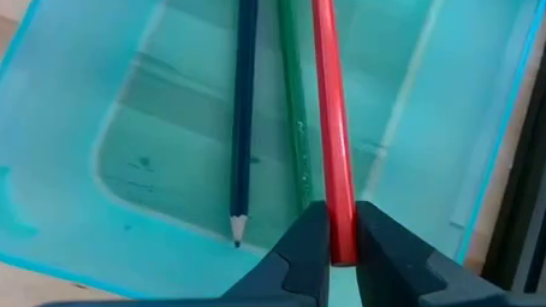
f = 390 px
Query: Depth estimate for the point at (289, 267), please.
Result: about 2.7 inches
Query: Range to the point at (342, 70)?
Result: about 6.9 inches
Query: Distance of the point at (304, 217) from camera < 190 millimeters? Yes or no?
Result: yes
